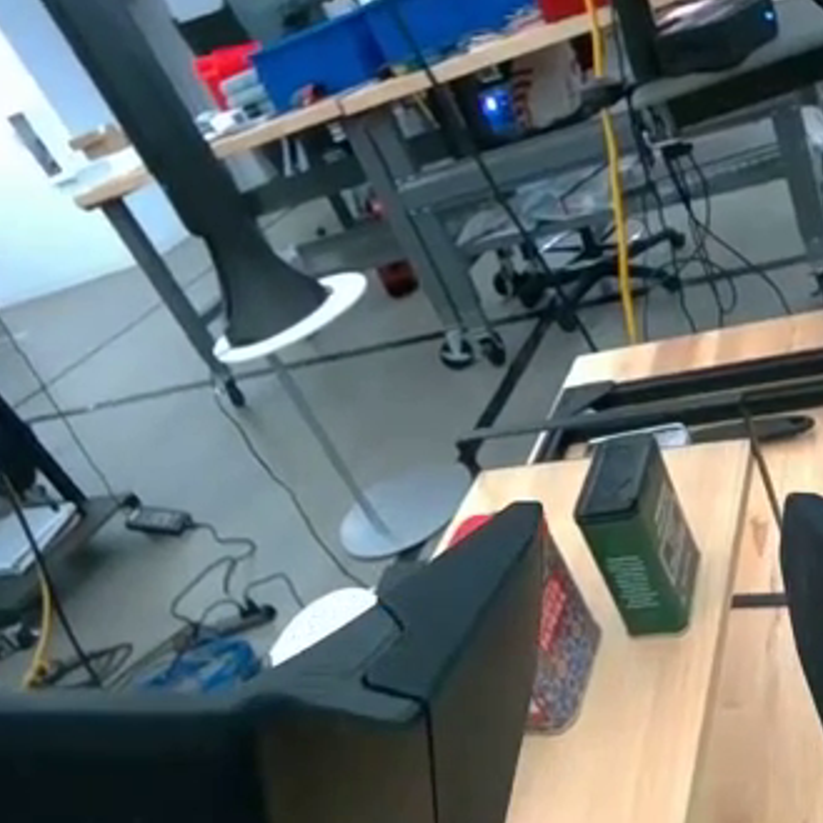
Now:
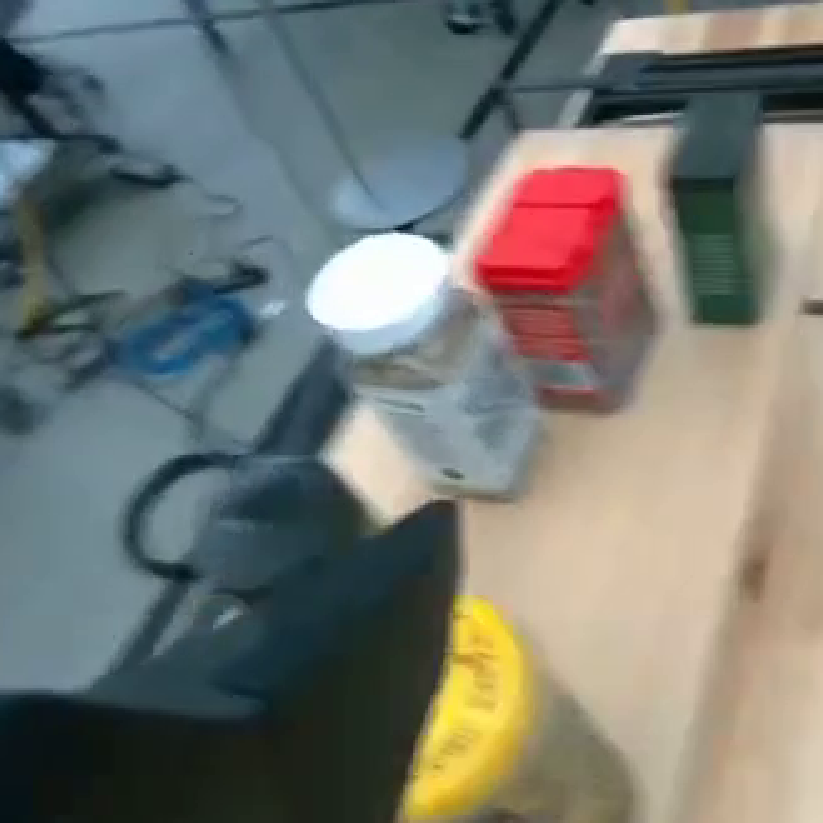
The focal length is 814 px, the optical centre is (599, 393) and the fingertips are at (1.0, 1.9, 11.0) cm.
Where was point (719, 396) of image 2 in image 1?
[658, 698]
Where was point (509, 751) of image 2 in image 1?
out of view
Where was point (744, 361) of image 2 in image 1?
[676, 663]
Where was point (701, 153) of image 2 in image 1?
[601, 492]
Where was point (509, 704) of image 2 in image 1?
out of view
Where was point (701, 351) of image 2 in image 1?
[634, 660]
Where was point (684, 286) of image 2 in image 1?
[610, 603]
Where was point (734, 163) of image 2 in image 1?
[633, 495]
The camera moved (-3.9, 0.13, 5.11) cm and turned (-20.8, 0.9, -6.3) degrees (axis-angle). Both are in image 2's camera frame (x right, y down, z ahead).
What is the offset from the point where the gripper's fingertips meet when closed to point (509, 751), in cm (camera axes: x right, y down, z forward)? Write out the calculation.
Match in image 1: out of view, so can't triangulate
Depth ≈ 16.4 cm
Right of the camera = (x − centre x) × depth / focal length = (509 − 599) × 16.4 / 814 = -1.8 cm
Down from the camera = (y − centre y) × depth / focal length = (751 − 393) × 16.4 / 814 = 7.2 cm
From the fingertips = (right, down, depth) − fingertips = (-1.8, 7.2, 16.4) − (1.0, 1.9, 11.0) = (-2.8, 5.3, 5.4) cm
Between the fingers? no
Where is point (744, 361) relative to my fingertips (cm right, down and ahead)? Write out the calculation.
Match in image 1: (676, 663)
Lens distortion: small
With the camera's turn undone = (676, 663) rotated by (20.8, -0.9, 6.3) degrees = (647, 364)
Shift in x = 647 − 744 = -97 px
Pixels from centre = 647 − 599 = 48 px
Depth = (focal length × move right − pixels from centre × move ahead) / shift = (814 × (-3.9) − 48 × 5.11) / (-97) = (-3174.6 − 245.28) / (-97) = -3419.88 / (-97) = 35.3 cm
Right of the camera = (x − centre x) × depth / focal length = (744 − 599) × 35.3 / 814 = 6.3 cm
Down from the camera = (y − centre y) × depth / focal length = (361 − 393) × 35.3 / 814 = -1.4 cm
From the fingertips = (right, down, depth) − fingertips = (6.3, -1.4, 35.3) − (1.0, 1.9, 11.0) = (5.3, -3.3, 24.3) cm
Between the fingers? no
